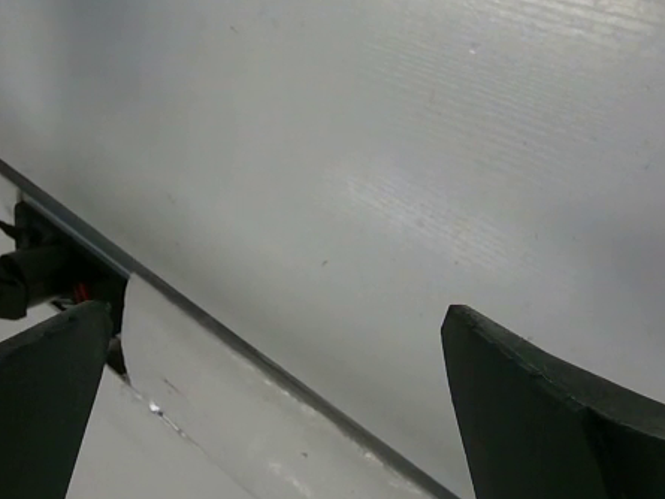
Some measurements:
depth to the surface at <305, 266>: 0.433 meters
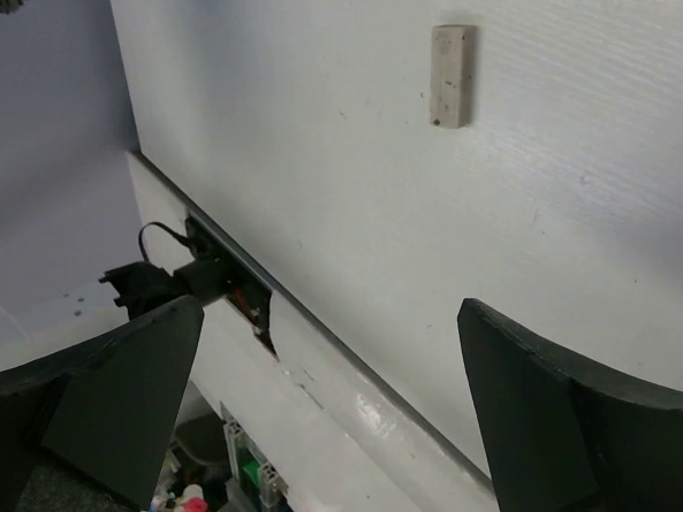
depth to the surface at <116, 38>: 0.631 meters
